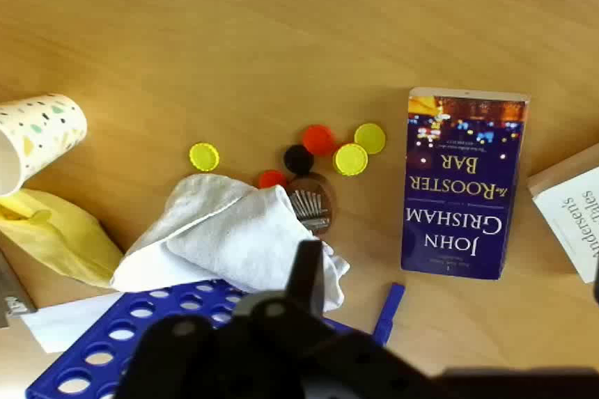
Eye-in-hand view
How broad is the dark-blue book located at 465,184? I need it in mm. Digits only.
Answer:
105
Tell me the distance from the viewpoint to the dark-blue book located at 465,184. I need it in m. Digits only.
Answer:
0.49
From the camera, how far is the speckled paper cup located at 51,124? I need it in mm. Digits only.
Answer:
524
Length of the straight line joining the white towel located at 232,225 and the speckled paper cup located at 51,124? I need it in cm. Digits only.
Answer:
22
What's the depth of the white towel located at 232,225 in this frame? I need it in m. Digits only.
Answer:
0.51
